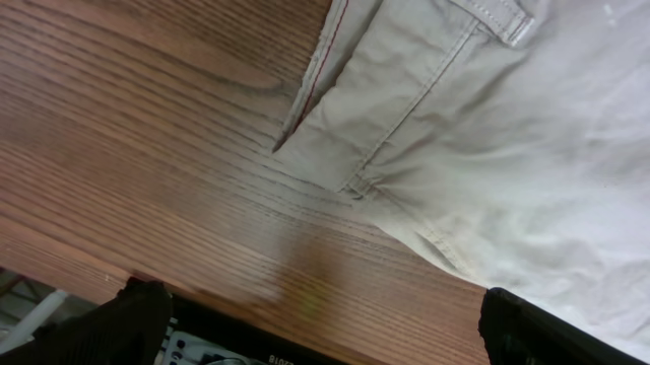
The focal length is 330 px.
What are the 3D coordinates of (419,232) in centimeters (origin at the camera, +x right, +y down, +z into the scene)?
(5.8, 3.1, 20.5)

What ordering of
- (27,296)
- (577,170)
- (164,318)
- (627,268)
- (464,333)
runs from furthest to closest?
(27,296)
(464,333)
(627,268)
(577,170)
(164,318)

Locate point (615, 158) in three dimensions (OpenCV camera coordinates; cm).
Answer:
(14.8, -1.3, 16.7)

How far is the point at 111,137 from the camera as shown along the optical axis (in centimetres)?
20.5

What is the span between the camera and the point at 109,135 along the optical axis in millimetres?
204

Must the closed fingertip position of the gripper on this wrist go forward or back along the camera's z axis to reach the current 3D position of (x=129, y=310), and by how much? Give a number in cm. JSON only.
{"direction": "back", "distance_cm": 1.8}

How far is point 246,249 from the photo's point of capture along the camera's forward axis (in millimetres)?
237

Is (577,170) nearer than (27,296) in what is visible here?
Yes

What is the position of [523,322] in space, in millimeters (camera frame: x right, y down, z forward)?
(46, 32, 76)

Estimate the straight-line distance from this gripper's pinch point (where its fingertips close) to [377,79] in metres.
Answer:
0.11

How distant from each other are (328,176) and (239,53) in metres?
0.08

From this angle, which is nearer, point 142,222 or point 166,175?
point 166,175

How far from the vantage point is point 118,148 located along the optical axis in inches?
8.20

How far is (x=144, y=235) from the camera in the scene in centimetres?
24.5

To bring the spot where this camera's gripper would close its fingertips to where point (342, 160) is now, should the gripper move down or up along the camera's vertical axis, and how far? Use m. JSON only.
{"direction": "up", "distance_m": 0.047}

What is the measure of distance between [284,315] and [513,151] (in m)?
0.21

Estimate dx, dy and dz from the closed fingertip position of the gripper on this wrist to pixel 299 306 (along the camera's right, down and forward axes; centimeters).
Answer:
(-2.1, 6.4, 16.6)

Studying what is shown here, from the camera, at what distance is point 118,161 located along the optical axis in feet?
0.70

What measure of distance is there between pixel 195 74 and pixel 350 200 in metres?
0.11

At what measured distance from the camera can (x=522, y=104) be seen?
0.526 feet

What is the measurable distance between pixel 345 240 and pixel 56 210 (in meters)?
0.22

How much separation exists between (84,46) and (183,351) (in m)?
0.23

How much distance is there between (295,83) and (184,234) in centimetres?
14.1

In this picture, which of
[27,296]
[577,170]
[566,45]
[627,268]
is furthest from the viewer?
[27,296]

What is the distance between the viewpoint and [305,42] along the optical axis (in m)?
0.16

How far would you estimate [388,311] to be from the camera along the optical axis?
0.25m

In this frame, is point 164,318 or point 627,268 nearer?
point 164,318
